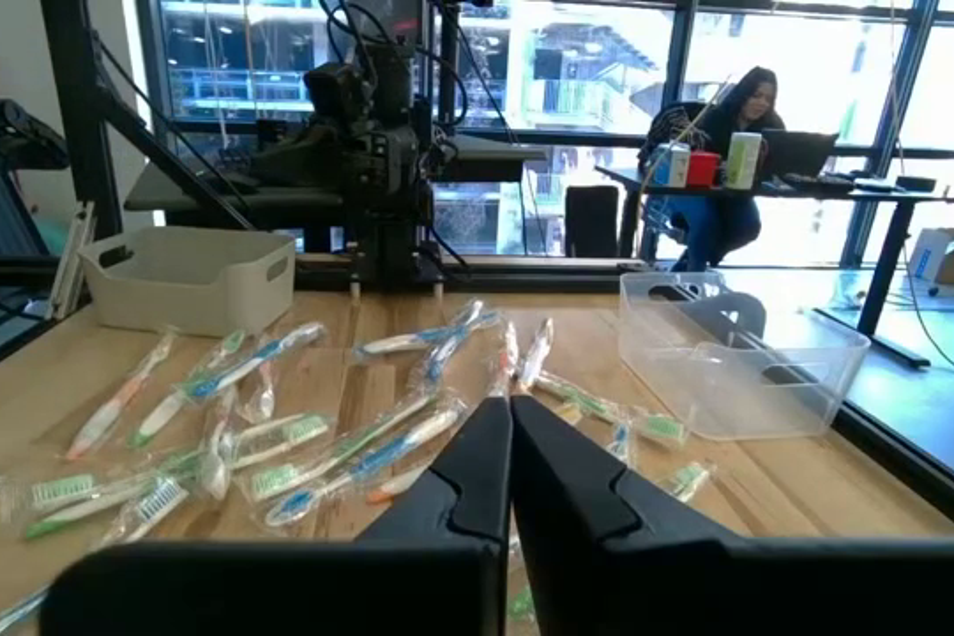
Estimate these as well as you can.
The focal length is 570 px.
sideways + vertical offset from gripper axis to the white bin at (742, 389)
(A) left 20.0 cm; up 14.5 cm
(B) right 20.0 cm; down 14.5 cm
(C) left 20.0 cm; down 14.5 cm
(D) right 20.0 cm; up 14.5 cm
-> (B) right 20.0 cm; down 14.5 cm
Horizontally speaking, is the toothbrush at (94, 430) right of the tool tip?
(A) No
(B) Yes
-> (A) No
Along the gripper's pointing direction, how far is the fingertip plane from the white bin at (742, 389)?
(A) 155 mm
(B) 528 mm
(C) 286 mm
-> (C) 286 mm
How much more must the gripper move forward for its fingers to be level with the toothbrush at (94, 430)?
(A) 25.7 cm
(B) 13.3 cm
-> (A) 25.7 cm
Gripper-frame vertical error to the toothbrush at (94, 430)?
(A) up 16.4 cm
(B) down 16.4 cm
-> (B) down 16.4 cm
